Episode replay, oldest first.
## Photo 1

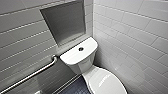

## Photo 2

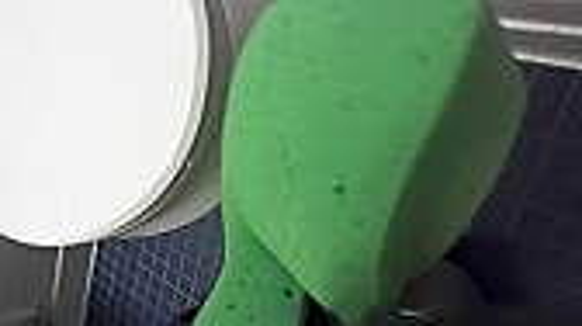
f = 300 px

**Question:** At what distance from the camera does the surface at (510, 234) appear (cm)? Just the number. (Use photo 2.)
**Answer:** 48.9

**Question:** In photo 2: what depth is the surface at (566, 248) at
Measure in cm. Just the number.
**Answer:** 46.0

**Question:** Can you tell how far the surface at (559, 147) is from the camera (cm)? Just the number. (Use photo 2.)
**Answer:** 45.5

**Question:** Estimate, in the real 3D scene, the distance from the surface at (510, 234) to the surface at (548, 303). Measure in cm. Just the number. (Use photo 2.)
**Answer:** 11.4

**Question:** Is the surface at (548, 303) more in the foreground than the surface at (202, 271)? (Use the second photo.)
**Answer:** yes

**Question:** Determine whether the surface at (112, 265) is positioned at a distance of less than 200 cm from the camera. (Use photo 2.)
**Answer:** yes

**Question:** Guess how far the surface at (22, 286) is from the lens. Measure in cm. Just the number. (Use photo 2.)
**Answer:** 88.5

